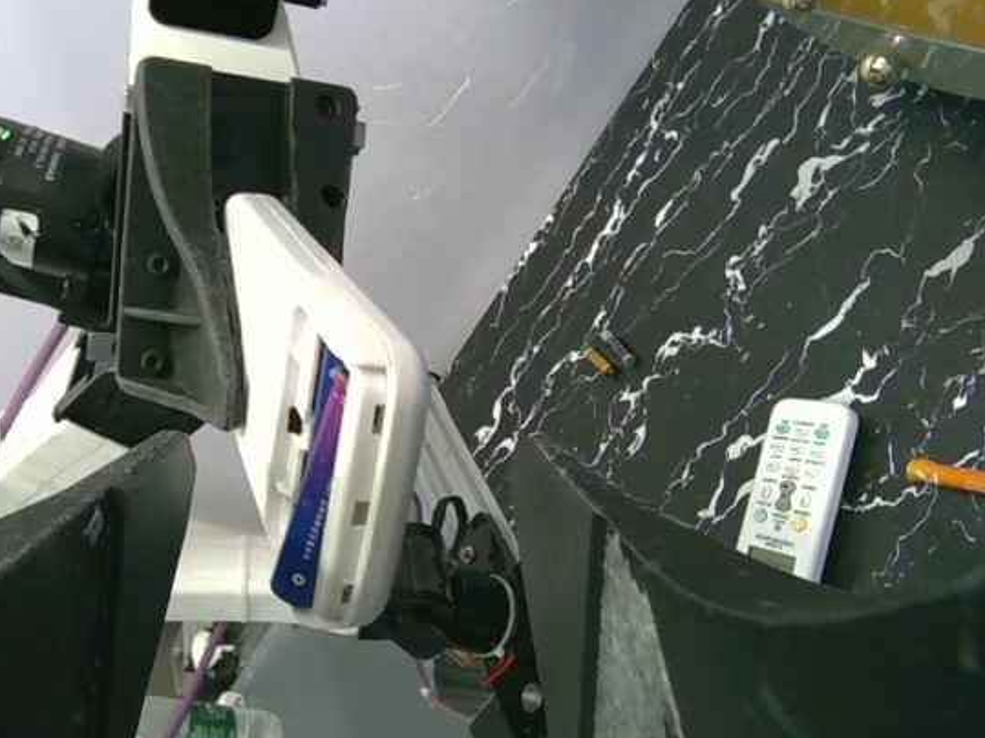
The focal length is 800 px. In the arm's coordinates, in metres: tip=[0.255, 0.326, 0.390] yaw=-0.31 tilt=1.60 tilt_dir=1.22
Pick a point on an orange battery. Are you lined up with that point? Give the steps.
Orange battery: pixel (921, 472)
Spot straight below the gripper: (347, 447)
Offset right in the image ≈ -0.021 m (as if seen from straight overhead; perspective puts the point's pixel right of the landing spot)
Offset up in the image ≈ 0.138 m (as if seen from straight overhead; perspective puts the point's pixel below the landing spot)
Image right, in the arm's axes = (cos(yaw), sin(yaw)) = (cos(-0.31), sin(-0.31)) = (0.952, -0.305)
Image up, in the arm's axes = (-sin(yaw), cos(yaw)) = (0.305, 0.952)
Move = offset right × image right + offset up × image up = -0.021 × (0.952, -0.305) + 0.138 × (0.305, 0.952) = (0.022, 0.138) m
New position = tip + move = (0.255, 0.326) + (0.022, 0.138) = (0.277, 0.464) m
Distance to move = √(0.022² + 0.138²) = 0.140 m
Lined up (within 0.02 m)? 0.140 ≥ 0.02, so no
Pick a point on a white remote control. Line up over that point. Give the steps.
White remote control: pixel (810, 437)
Spot straight below the gripper: (347, 447)
Offset right in the image ≈ -0.061 m (as if seen from straight overhead; perspective puts the point's pixel right of the landing spot)
Offset up in the image ≈ 0.179 m
Image right, in the arm's axes = (cos(yaw), sin(yaw)) = (cos(-0.31), sin(-0.31)) = (0.952, -0.305)
Image up, in the arm's axes = (-sin(yaw), cos(yaw)) = (0.305, 0.952)
Move = offset right × image right + offset up × image up = -0.061 × (0.952, -0.305) + 0.179 × (0.305, 0.952) = (-0.003, 0.189) m
New position = tip + move = (0.255, 0.326) + (-0.003, 0.189) = (0.252, 0.515) m
Distance to move = √((-0.003)² + 0.189²) = 0.189 m
Lined up before moving (within 0.02 m)? 0.189 ≥ 0.02, so no
